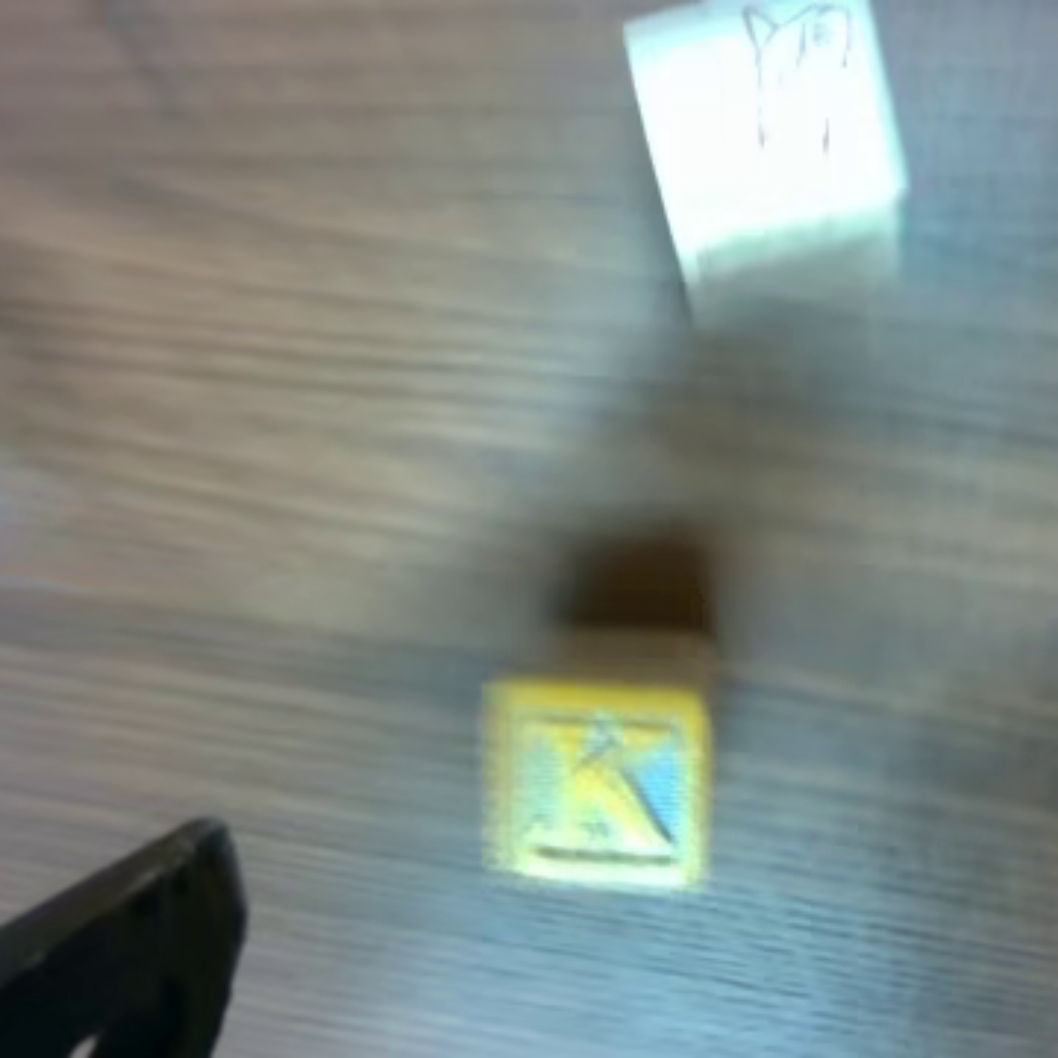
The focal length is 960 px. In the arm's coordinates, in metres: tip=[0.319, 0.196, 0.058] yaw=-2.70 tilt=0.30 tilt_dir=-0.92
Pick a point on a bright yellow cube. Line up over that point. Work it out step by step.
Bright yellow cube: at (595, 745)
Where the gripper would land: (679, 740)
Error right in the image ≈ -0.012 m
Error up in the image ≈ -0.001 m
Image right, in the arm's axes = (cos(yaw), sin(yaw)) = (cos(-2.70), sin(-2.70)) = (-0.904, -0.427)
Image up, in the arm's axes = (-sin(yaw), cos(yaw)) = (0.427, -0.904)
Move = error right · image right + error up · image up = -0.012 · (-0.904, -0.427) + (-0.001) · (0.427, -0.904) = (0.010, 0.006) m
Target = tip + move = (0.319, 0.196) + (0.010, 0.006) = (0.329, 0.202) m
Distance to move = √(0.010² + 0.006²) = 0.012 m
Lined up already (within 0.02 m)? 0.012 < 0.02, so yes
